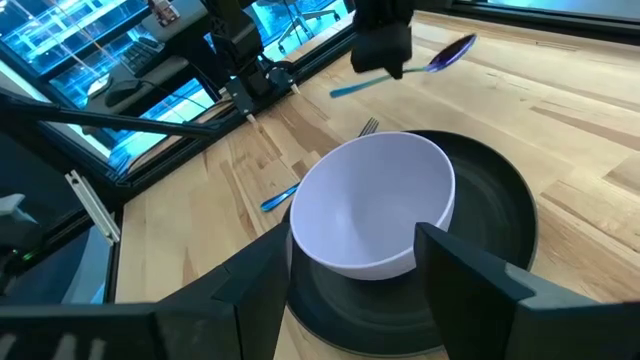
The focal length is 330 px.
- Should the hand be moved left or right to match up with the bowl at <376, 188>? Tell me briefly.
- Looks like right.
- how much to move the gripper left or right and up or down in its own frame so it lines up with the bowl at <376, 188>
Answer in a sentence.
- Move 0.043 m to the right and 0.077 m down.
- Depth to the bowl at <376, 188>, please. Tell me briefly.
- Somewhere near 0.358 m.
